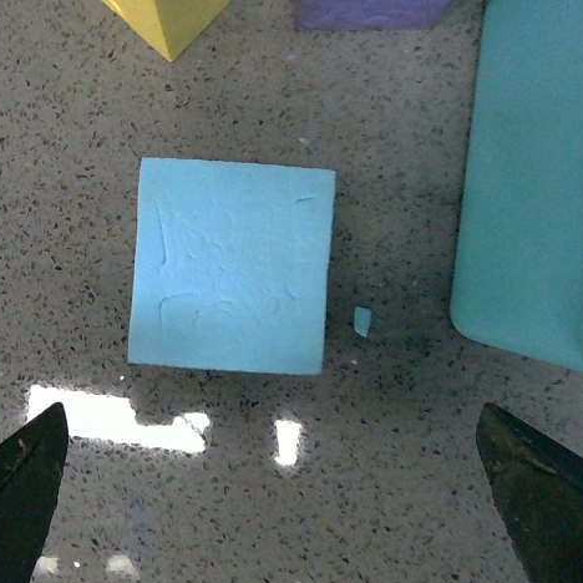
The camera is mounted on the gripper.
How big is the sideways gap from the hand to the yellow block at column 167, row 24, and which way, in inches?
1.1 inches to the left

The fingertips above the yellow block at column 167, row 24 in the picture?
no

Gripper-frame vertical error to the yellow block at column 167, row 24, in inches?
2.7 inches up

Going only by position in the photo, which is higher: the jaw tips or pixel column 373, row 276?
pixel column 373, row 276

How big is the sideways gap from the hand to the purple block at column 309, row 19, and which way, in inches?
1.0 inches to the right

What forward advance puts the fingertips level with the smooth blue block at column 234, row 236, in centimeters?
5.9 centimeters

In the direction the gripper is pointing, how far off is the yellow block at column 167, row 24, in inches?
5.1 inches

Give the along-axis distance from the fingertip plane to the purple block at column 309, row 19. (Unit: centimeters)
14.6 centimeters

